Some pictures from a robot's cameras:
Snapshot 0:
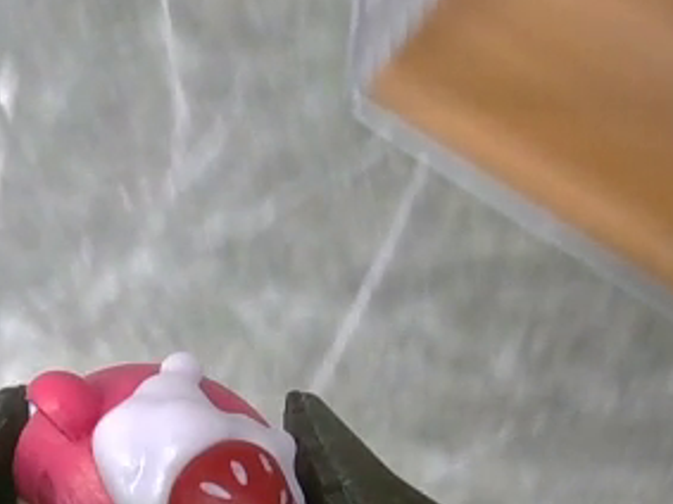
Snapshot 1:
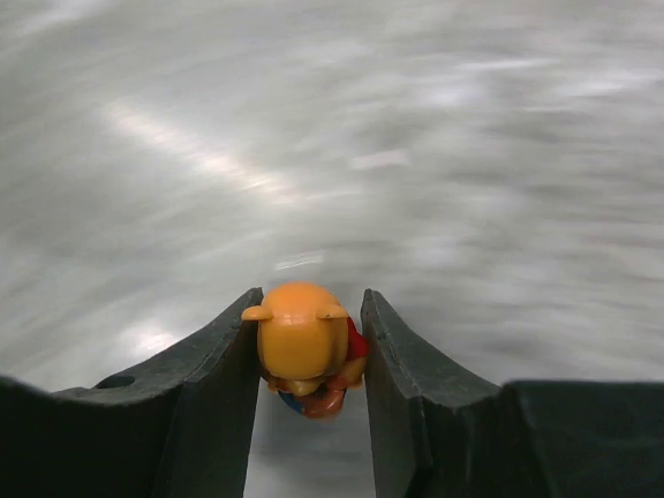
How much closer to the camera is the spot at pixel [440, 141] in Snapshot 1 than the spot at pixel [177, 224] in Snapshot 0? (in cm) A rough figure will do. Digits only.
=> 28
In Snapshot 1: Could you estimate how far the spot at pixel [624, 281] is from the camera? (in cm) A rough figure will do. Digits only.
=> 17
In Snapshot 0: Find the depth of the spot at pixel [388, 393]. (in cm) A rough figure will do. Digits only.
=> 42
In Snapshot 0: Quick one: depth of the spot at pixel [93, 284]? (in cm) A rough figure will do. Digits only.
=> 44
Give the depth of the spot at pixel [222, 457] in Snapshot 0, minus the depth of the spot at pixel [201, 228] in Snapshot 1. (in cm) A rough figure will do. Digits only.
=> -5
